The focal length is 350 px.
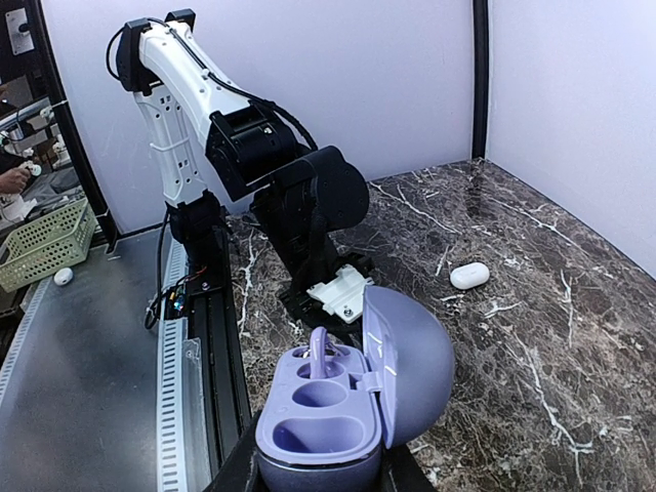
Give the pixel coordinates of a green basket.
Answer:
(41, 245)

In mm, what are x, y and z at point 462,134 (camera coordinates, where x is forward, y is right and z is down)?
(907, 410, -318)

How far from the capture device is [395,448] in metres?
0.069

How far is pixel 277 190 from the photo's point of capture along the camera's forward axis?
312 mm

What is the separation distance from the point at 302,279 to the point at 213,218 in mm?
289

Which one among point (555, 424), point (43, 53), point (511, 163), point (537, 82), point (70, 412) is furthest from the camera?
point (511, 163)

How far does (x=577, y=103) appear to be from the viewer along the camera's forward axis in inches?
21.69

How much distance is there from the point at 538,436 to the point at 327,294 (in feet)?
0.960

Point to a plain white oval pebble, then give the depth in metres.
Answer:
(470,275), 0.497 metres

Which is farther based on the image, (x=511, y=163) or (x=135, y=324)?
(x=511, y=163)

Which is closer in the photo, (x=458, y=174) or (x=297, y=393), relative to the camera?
(x=297, y=393)

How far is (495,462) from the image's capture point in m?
0.291

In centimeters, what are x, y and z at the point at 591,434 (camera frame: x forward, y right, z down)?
(27.9, 31.7, 21.7)

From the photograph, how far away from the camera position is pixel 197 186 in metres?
0.537

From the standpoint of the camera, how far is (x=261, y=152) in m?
0.319

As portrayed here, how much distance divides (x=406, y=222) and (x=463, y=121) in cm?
43.9

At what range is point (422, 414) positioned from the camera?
0.216 ft

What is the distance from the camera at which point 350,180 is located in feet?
0.949

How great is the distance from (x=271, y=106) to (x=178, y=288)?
387 mm

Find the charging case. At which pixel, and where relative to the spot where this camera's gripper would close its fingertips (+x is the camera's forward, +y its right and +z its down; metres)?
[410, 359], offset (-0.023, 0.019, -0.028)
